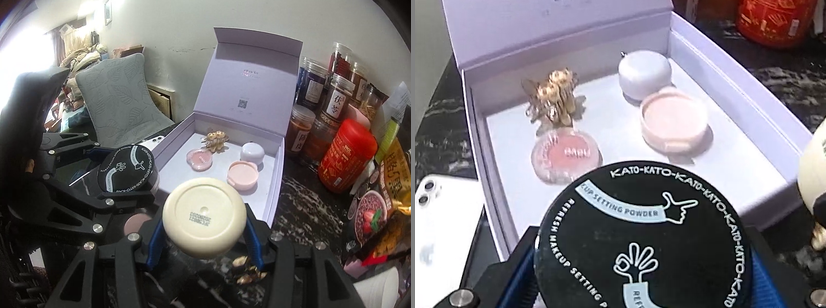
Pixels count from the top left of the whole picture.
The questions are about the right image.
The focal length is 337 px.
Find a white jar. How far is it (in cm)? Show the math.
Pixel: (644, 70)
Edges: (620, 86), (668, 58)
Apparent span = sqrt((668 - 620)^2 + (86 - 58)^2) = 56 px
Actual span: about 5.2 cm
Depth = focal length * actual span / apparent span = 337 * 5.2 / 56 = 31.3 cm
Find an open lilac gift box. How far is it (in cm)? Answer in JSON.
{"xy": [764, 116], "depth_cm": 26.7}
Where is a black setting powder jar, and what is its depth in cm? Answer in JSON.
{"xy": [642, 260], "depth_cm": 9.3}
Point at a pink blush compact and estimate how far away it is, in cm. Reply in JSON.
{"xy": [567, 158], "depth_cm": 26.2}
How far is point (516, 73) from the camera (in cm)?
29.7
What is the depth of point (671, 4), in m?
0.336
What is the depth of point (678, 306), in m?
0.086
